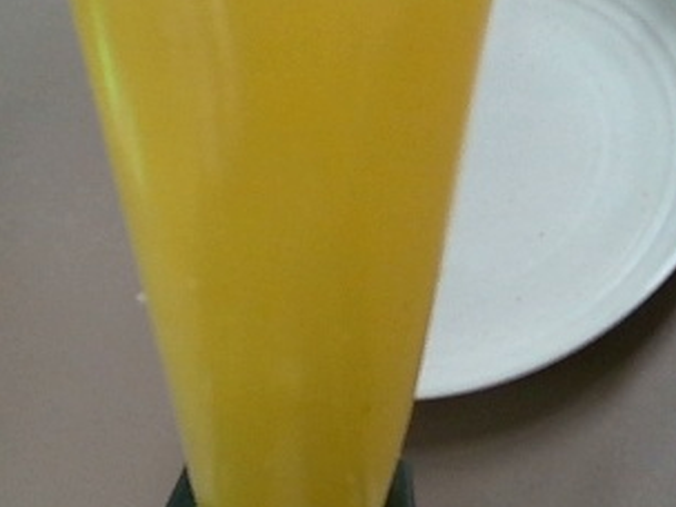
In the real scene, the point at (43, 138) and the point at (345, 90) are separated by 34.7 centimeters, point to point.
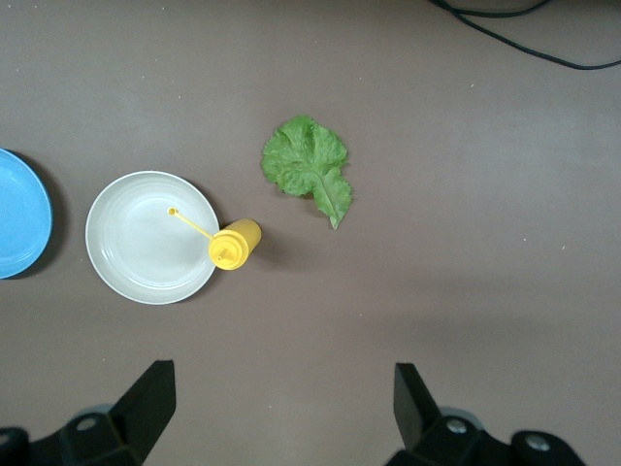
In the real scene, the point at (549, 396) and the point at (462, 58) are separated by 56.4 centimeters, point to point.
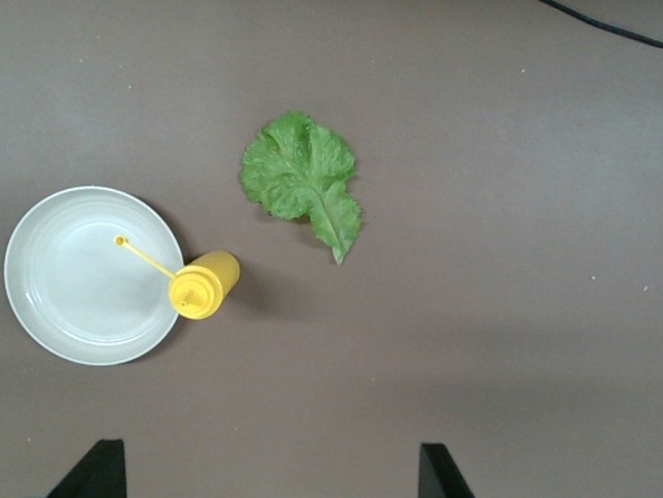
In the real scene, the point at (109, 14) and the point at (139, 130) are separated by 12.4 centimeters, point to point.
